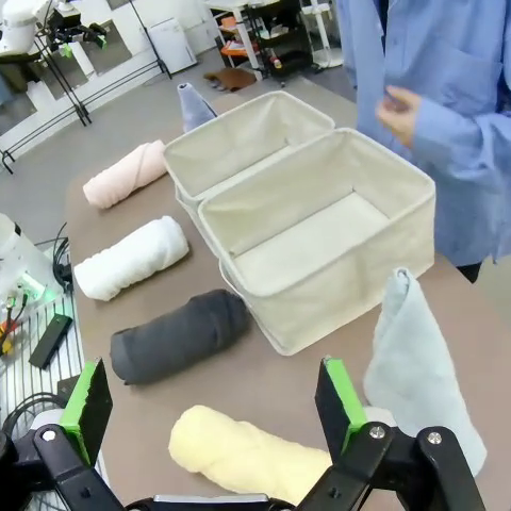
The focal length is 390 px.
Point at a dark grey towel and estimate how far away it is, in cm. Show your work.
Pixel: (160, 348)
Edges: (168, 313), (191, 365)
Apparent span = √((191 − 168)² + (365 − 313)²) = 57 px
Physical span ≈ 8.2 cm
Distance = focal length × physical span ÷ apparent span = 390 × 8.2 ÷ 57 = 56.1 cm
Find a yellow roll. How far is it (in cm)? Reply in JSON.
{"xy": [243, 458], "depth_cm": 37.8}
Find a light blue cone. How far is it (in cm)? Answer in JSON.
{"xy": [196, 111], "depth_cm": 85.2}
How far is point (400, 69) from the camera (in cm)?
46.2
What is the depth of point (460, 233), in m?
0.546
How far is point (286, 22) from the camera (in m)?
2.710
